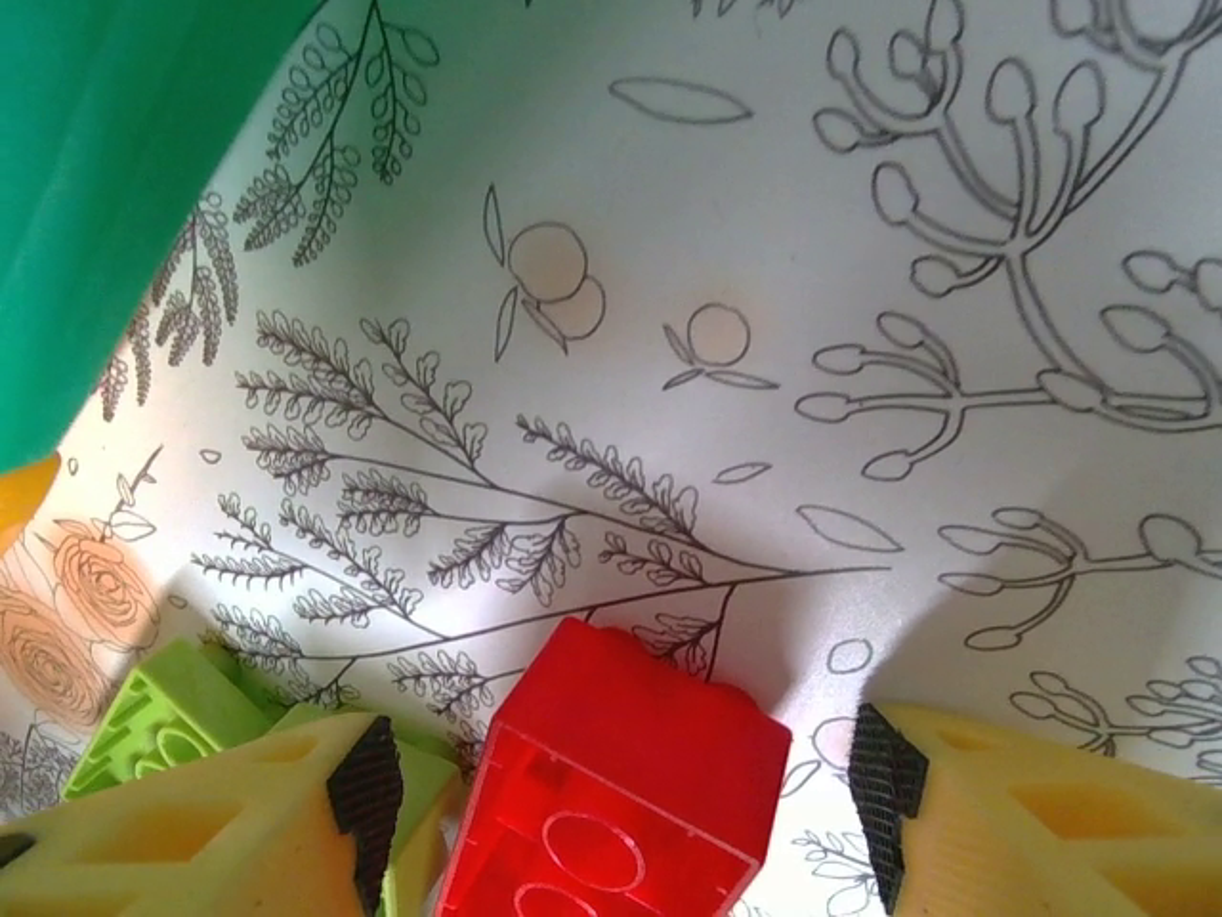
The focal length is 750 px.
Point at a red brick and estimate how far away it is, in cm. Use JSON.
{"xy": [631, 736], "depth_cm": 8.5}
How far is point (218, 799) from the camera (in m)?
0.07
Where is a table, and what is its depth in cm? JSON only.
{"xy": [957, 384], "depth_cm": 7.1}
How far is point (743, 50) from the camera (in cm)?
6.6
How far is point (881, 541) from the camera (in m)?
0.08
